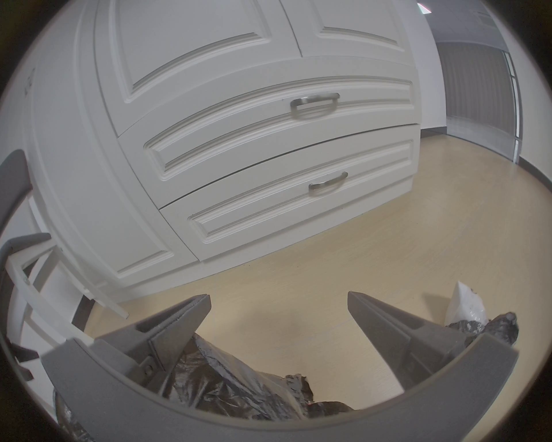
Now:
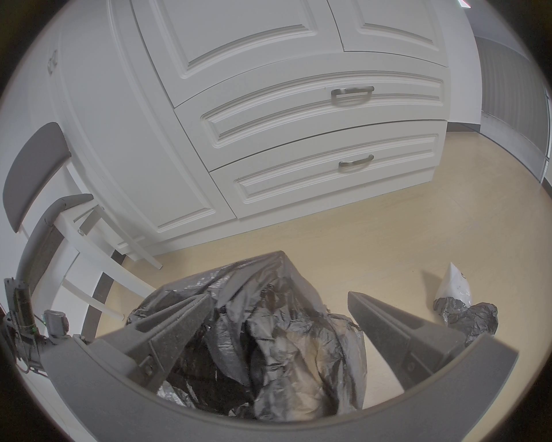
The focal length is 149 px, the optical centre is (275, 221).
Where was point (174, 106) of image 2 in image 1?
[118, 134]
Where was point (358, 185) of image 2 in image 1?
[334, 208]
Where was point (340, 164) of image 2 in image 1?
[310, 187]
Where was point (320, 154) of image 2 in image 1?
[285, 177]
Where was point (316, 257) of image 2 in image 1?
[295, 299]
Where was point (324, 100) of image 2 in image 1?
[283, 114]
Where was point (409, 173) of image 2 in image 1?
[387, 186]
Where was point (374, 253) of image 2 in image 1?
[364, 284]
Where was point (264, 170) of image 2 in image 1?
[222, 203]
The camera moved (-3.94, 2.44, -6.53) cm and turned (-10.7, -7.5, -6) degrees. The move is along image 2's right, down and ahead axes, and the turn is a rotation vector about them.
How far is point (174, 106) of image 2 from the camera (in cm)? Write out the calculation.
Same point in image 1: (118, 134)
Lens distortion: too large to triangulate
Depth ≈ 24.4 cm
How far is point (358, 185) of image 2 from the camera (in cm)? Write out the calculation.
Same point in image 1: (334, 208)
Lens distortion: too large to triangulate
Depth ≈ 44.4 cm
